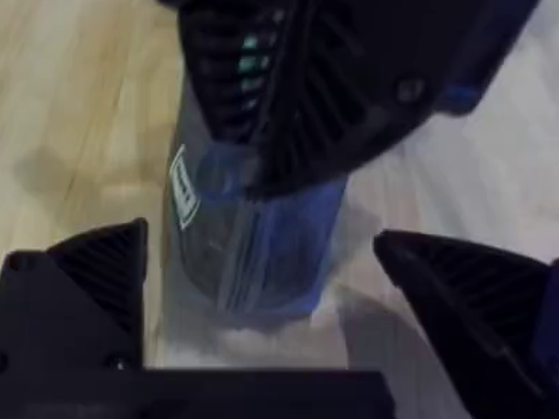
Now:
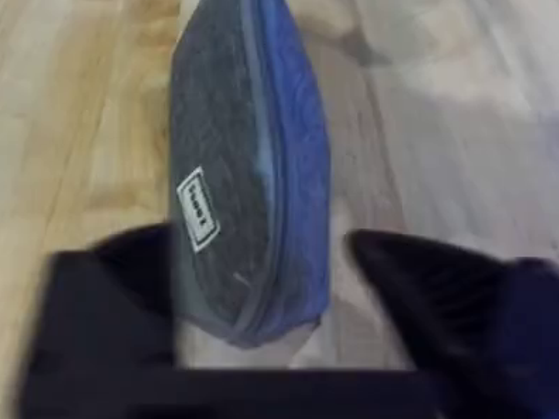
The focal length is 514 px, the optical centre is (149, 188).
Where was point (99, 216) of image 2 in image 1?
[118, 191]
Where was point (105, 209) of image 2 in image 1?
[123, 184]
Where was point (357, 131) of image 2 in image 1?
hidden
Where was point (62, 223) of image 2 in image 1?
[82, 198]
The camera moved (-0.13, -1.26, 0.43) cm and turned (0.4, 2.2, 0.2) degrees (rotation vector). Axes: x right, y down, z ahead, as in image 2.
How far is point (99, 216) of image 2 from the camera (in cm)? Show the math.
Same point in image 1: (118, 191)
Lens distortion: small
With the camera's turn undone = (118, 191) rotated by (-0.4, -2.2, -0.2) degrees = (98, 195)
Shift in y = 195 - 216 = -21 px
Pixels from centre = 195 - 188 = 7 px
Depth = (focal length * move down - pixels from centre * move ahead) / shift = (514 * (-1.26) - 7 * 0.43) / (-21) = (-647.64 - 3.01) / (-21) = -650.65 / (-21) = 31.0 cm
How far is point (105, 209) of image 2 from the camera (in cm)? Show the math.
Same point in image 1: (123, 184)
Lens distortion: small
With the camera's turn undone = (123, 184) rotated by (-0.4, -2.2, -0.2) degrees = (103, 188)
Shift in y = 188 - 209 = -21 px
Pixels from centre = 188 - 188 = 0 px
Depth = (focal length * move down - pixels from centre * move ahead) / shift = (514 * (-1.26) - 0 * 0.43) / (-21) = (-647.64 - 0) / (-21) = -647.64 / (-21) = 30.8 cm
